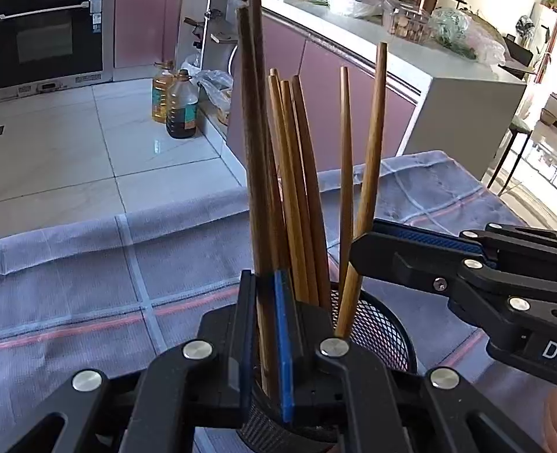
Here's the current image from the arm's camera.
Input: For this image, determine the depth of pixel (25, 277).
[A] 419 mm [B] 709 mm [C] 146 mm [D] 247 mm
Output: [D]
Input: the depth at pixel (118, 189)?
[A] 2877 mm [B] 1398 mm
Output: [B]
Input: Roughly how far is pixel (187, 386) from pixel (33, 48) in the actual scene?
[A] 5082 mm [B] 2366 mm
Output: [B]
